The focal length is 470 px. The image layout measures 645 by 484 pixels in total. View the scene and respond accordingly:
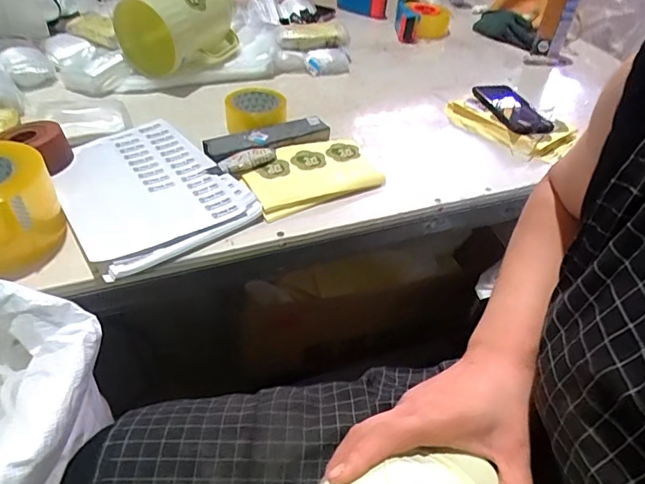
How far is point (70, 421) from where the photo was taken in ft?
1.29

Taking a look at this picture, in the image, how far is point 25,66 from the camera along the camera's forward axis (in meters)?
0.90

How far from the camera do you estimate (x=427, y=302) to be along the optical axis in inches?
39.60

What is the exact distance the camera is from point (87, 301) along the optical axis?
56.3 centimetres

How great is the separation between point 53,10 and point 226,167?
0.81 metres

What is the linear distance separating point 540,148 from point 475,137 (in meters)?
0.11

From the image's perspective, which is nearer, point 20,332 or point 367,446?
point 367,446

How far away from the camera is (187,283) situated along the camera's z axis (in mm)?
612

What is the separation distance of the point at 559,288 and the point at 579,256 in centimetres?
3.3

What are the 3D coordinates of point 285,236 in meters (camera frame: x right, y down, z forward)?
(-0.048, -0.008, 0.615)

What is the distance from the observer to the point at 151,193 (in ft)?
2.17

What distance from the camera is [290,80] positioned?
956mm

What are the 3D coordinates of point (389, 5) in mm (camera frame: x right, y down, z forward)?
(175, -619, 1239)

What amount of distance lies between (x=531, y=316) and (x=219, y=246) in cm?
37.7

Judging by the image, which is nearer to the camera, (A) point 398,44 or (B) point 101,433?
(B) point 101,433

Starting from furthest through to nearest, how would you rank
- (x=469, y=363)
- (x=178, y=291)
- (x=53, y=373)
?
(x=178, y=291), (x=53, y=373), (x=469, y=363)

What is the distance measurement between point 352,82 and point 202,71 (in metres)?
0.30

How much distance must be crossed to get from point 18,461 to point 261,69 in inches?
31.11

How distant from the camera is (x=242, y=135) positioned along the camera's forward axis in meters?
0.73

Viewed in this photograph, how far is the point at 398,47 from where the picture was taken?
3.722 feet

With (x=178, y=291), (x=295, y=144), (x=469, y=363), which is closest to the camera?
(x=469, y=363)

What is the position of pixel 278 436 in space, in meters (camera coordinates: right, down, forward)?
(-0.038, 0.167, 0.404)
